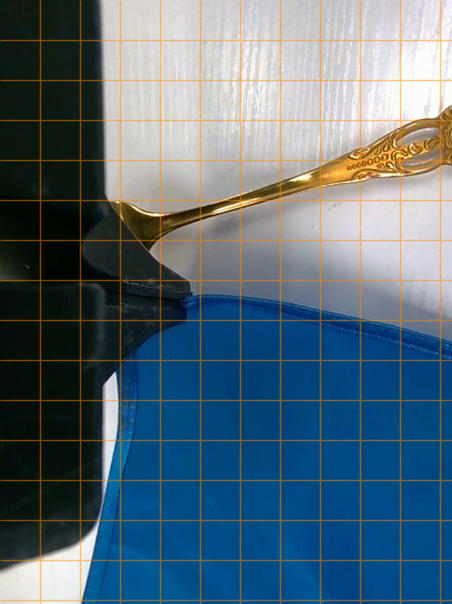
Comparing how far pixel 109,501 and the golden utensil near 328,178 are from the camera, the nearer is the golden utensil near 328,178.
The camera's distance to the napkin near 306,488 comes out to 16.6 centimetres.
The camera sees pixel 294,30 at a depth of 14.2 centimetres.
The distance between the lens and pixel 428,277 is 13.7 centimetres.
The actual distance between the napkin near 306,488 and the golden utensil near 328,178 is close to 11.9 centimetres.
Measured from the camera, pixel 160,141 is 17.1 centimetres away.
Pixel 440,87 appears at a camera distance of 12.7 centimetres.
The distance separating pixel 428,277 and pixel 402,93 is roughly 5.8 centimetres.
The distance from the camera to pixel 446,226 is 13.2 centimetres.
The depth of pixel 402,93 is 13.2 centimetres.
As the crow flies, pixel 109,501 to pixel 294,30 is 22.8 centimetres.
